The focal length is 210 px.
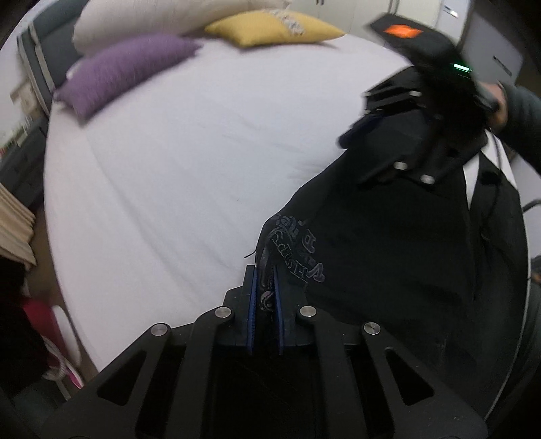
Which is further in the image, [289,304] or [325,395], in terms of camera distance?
[289,304]

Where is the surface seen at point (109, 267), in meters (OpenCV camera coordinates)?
(-0.175, 0.047, 0.183)

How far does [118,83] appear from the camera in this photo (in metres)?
0.36

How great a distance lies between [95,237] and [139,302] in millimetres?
111

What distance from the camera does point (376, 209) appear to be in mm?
187

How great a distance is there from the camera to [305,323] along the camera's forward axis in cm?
7.5

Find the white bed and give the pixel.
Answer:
(186,152)

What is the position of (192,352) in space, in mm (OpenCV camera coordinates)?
(-24, 42, 57)

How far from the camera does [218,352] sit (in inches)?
2.51

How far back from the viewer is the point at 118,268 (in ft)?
0.60

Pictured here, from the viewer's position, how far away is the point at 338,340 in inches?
2.49

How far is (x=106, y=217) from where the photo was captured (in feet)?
0.69

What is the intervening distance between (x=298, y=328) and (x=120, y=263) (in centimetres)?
20.4

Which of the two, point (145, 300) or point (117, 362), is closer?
point (117, 362)

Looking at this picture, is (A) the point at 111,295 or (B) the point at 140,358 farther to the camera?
(A) the point at 111,295

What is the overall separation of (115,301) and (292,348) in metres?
0.20

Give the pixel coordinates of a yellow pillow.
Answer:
[270,26]

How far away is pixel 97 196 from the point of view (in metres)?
0.23

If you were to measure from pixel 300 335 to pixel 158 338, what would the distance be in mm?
54
